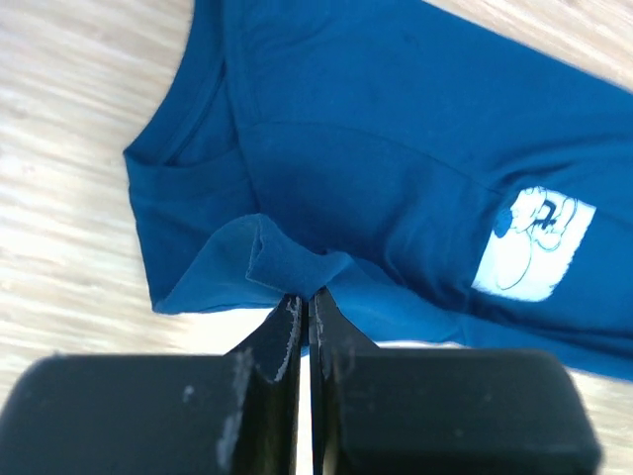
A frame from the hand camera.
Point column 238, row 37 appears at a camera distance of 0.25 m.
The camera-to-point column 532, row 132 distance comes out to 0.31 m.
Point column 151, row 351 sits 0.30 m from the camera.
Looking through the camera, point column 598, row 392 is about 0.40 m away.
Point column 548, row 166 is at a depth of 0.32 m.
